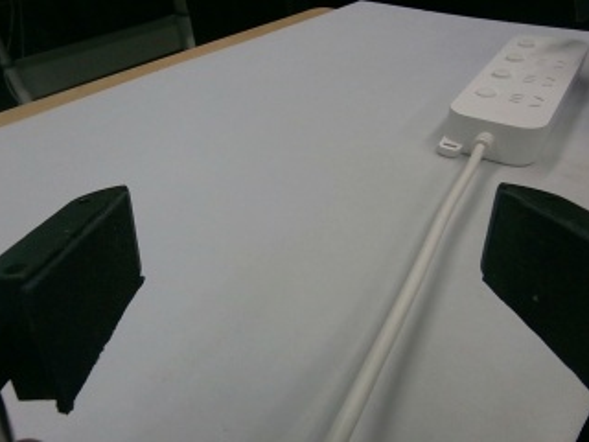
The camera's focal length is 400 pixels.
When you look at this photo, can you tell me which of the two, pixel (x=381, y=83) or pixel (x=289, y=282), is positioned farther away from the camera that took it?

Pixel (x=381, y=83).

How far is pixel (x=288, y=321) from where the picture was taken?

8.1 in.

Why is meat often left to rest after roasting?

Resting helps the meat keep its juices when it is cut.

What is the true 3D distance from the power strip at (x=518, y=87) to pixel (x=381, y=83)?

5.6 in.

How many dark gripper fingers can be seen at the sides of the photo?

There are two dark gripper fingers.

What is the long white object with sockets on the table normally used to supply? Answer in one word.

Electricity

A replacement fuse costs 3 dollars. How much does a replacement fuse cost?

A replacement fuse costs 3 dollars.

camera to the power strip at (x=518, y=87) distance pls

12.9 in.

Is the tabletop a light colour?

Yes, it is.

